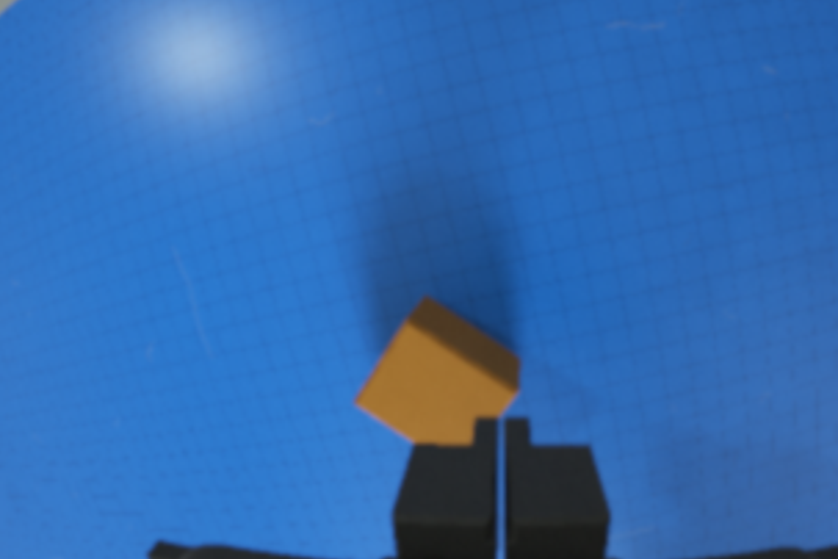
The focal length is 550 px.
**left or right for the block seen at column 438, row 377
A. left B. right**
A.

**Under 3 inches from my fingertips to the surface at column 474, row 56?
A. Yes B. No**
B.

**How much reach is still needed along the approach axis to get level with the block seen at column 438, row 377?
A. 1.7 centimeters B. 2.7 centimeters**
B.

